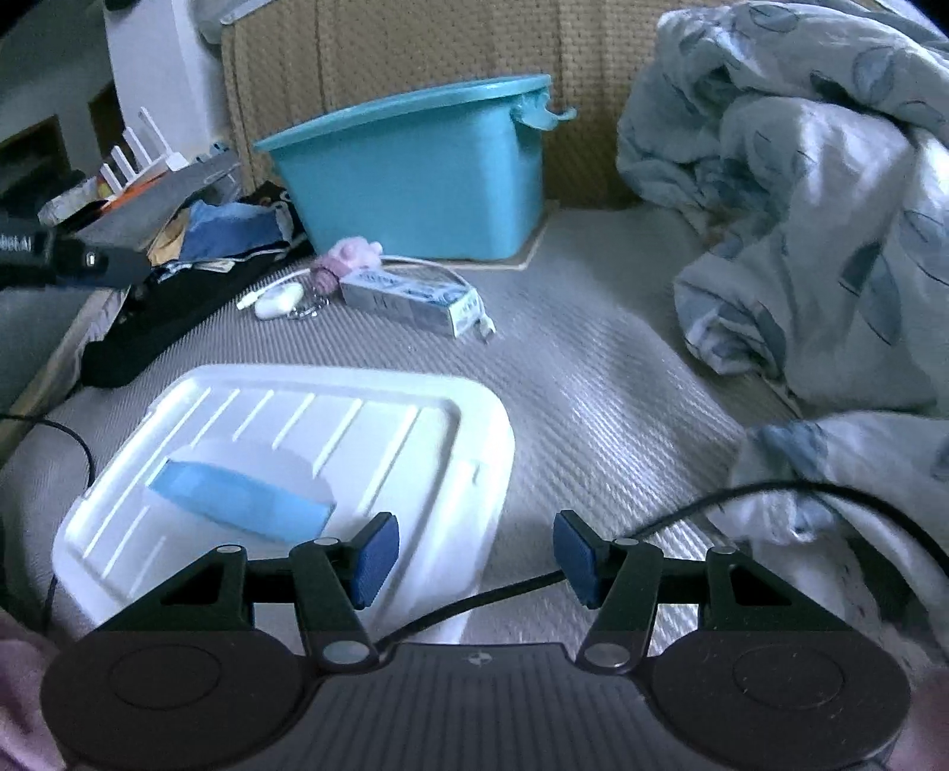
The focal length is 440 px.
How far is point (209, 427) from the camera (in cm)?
23.7
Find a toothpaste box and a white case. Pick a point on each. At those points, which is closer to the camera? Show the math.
Toothpaste box: pixel (436, 306), depth: about 28.1 cm
White case: pixel (423, 448), depth: about 20.0 cm
Depths: 20.0 < 28.1
Closer to the camera: white case
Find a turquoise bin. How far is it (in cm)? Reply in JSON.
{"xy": [433, 172], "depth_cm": 31.0}
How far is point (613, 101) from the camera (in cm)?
40.8
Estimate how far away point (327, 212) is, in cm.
36.9
